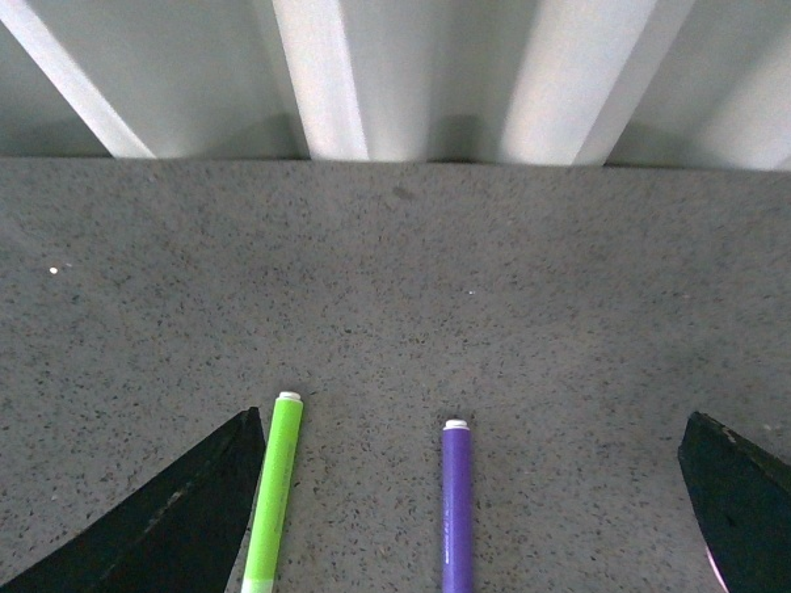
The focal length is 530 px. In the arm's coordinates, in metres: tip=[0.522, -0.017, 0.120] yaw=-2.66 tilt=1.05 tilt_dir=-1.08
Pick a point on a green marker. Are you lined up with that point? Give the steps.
Green marker: at (272, 505)
Going straight down, the gripper lands at: (428, 554)
Gap right in the image ≈ -0.083 m
Gap up in the image ≈ 0.021 m
Image right, in the arm's axes = (cos(yaw), sin(yaw)) = (cos(-2.66), sin(-2.66)) = (-0.886, -0.463)
Image up, in the arm's axes = (-sin(yaw), cos(yaw)) = (0.463, -0.886)
Move = gap right × image right + gap up × image up = -0.083 × (-0.886, -0.463) + 0.021 × (0.463, -0.886) = (0.083, 0.020) m
New position = tip + move = (0.522, -0.017) + (0.083, 0.020) = (0.605, 0.003) m
Distance to move = √(0.083² + 0.020²) = 0.085 m
Lined up (within 0.02 m)? 0.085 ≥ 0.02, so no
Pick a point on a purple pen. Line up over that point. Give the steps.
Purple pen: at (455, 514)
Going straight down, the gripper lands at: (428, 554)
Gap right in the image ≈ 0.014 m
Gap up in the image ≈ 0.019 m
Image right, in the arm's axes = (cos(yaw), sin(yaw)) = (cos(-2.66), sin(-2.66)) = (-0.886, -0.463)
Image up, in the arm's axes = (-sin(yaw), cos(yaw)) = (0.463, -0.886)
Move = gap right × image right + gap up × image up = 0.014 × (-0.886, -0.463) + 0.019 × (0.463, -0.886) = (-0.004, -0.023) m
New position = tip + move = (0.522, -0.017) + (-0.004, -0.023) = (0.518, -0.040) m
Distance to move = √((-0.004)² + (-0.023)²) = 0.023 m
Lined up before moving (within 0.02 m)? 0.023 ≥ 0.02, so no
